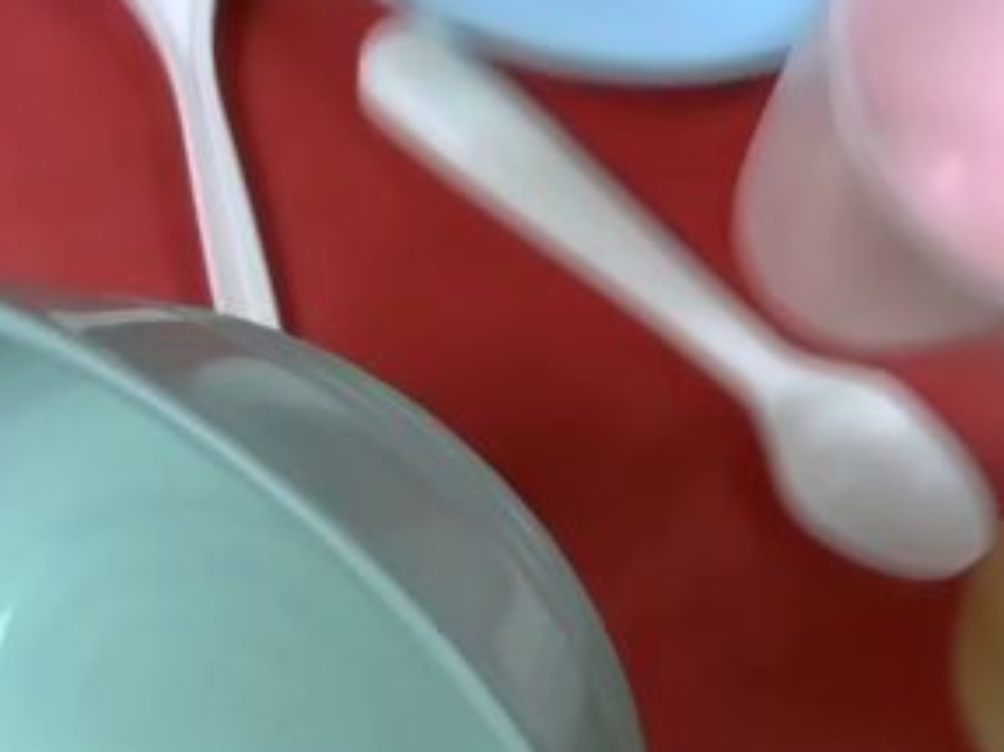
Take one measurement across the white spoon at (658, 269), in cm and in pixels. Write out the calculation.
Physical size: about 15.9 cm
Endpoints: (397, 21), (970, 566)
Size in the image = sqrt((970 - 397)^2 + (566 - 21)^2) = 791 px
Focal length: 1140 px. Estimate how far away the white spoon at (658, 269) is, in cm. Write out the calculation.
Distance from the camera = focal length * physical size / size in the image = 1140 * 15.9 / 791 = 22.9 cm
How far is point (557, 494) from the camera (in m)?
0.230
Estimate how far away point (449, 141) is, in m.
0.225
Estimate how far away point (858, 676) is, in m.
0.241
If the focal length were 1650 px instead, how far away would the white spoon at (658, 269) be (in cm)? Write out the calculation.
Distance from the camera = focal length * physical size / size in the image = 1650 * 15.9 / 791 = 33.2 cm
